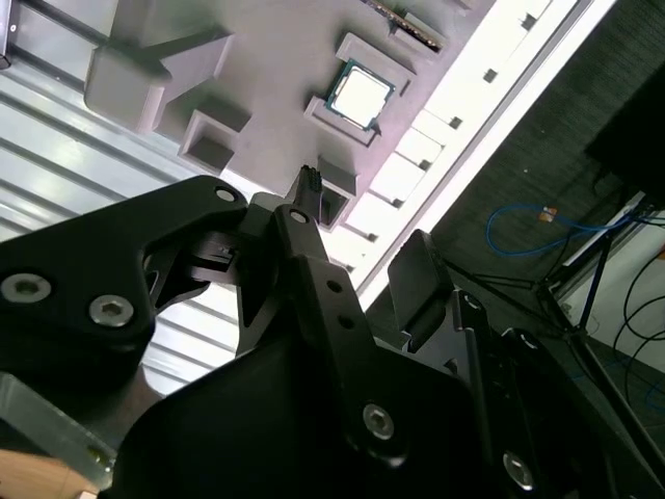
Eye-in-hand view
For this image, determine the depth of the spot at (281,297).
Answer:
96 mm.
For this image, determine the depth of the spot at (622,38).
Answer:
1027 mm.
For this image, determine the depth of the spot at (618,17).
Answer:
1003 mm.
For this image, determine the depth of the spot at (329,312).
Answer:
83 mm.
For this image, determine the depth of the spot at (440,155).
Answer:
332 mm.
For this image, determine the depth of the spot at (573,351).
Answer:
1071 mm.
